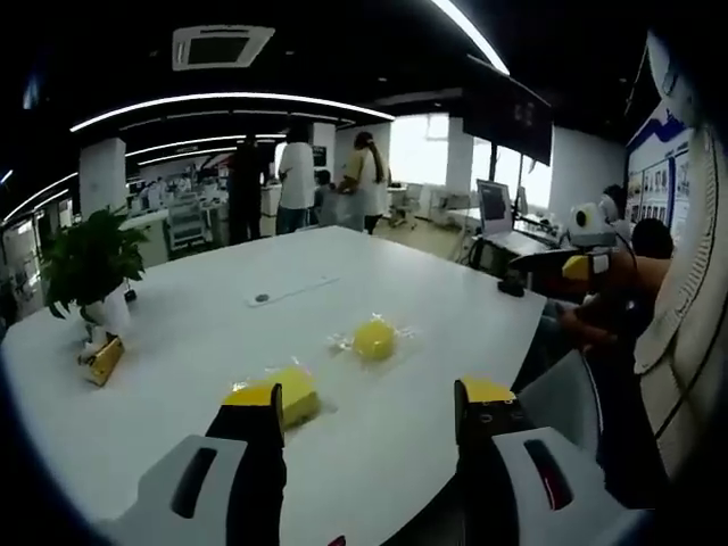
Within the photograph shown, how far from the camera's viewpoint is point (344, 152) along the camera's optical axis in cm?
631.2

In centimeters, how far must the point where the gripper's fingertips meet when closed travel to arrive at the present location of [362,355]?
34.3

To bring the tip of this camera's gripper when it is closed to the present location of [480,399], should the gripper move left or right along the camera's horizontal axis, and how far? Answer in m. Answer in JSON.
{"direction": "right", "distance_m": 0.047}

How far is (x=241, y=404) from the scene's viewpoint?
81 mm

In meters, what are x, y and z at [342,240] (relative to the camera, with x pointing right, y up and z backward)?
(-0.125, 0.159, -1.162)

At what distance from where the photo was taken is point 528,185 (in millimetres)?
3600

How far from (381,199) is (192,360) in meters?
2.128

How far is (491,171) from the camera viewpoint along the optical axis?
964mm

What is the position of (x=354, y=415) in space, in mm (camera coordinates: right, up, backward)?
(-22, -218, -322)

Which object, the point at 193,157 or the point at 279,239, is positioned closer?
the point at 279,239

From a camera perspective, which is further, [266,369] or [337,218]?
[337,218]

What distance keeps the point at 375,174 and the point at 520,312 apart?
183.1 centimetres

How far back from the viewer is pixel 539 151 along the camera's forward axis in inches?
32.72

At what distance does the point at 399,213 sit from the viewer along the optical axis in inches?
191.33

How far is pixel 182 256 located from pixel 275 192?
10.253ft

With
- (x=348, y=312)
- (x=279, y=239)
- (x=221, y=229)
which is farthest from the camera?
(x=221, y=229)

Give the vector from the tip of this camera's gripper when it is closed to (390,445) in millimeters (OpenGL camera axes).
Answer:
(34, -191, -151)

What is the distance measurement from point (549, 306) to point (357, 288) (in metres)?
0.949

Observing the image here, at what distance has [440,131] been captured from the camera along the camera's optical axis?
178.58 inches

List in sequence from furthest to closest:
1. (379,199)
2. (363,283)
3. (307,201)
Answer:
(307,201) → (379,199) → (363,283)

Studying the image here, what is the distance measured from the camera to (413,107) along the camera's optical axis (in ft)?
14.876

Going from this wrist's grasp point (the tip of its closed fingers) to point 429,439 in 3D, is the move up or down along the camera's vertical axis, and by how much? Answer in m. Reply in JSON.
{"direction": "down", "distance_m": 0.191}

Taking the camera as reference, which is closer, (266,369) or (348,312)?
(266,369)

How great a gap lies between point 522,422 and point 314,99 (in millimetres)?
5021

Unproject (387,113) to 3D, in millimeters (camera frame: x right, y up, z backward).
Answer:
(459, 3937, -4977)

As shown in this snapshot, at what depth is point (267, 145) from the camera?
9.411 ft

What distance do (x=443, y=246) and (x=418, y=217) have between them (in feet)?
4.719
